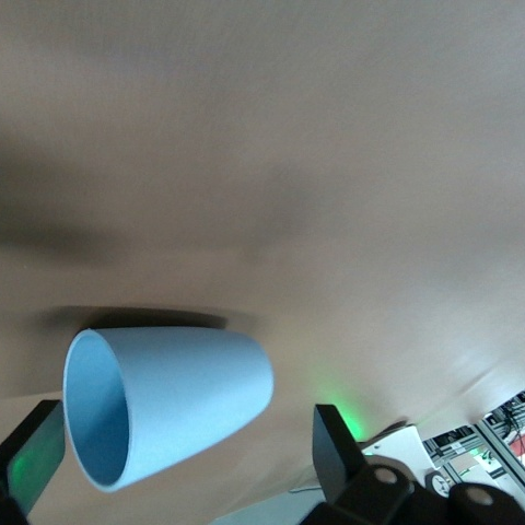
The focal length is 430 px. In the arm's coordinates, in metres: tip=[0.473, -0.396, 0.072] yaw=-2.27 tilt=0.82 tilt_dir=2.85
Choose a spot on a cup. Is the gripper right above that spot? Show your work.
Cup: pixel (163, 404)
Going straight down, the gripper lands at: (132, 284)
Gap right in the image ~ -0.005 m, after correcting for the viewing angle (in raw pixels, the point is right of the landing spot)
Gap up in the image ~ -0.012 m
Image right, in the arm's axes = (cos(yaw), sin(yaw)) = (cos(-2.27), sin(-2.27)) = (-0.644, -0.765)
Image up, in the arm's axes = (-sin(yaw), cos(yaw)) = (0.765, -0.644)
Move = gap right * image right + gap up * image up = -0.005 * (-0.644, -0.765) + (-0.012) * (0.765, -0.644) = (-0.006, 0.012) m
Target = tip + move = (0.473, -0.396) + (-0.006, 0.012) = (0.467, -0.384) m
Length of the move = sqrt((-0.006)**2 + 0.012**2) = 0.013 m
Lined up (within 0.02 m)? 0.013 < 0.02, so yes
